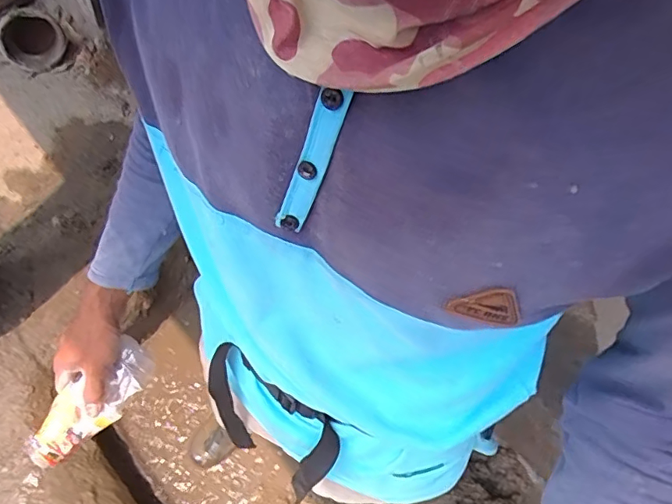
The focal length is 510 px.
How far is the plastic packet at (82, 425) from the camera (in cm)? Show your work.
Edges: (28, 456), (149, 356)
Physical size ≈ 19.1 cm
Apparent size = √((149 − 28)² + (456 − 356)²) = 157 px
Distance = focal length × physical size / apparent size = 510 × 19.1 / 157 = 62.0 cm
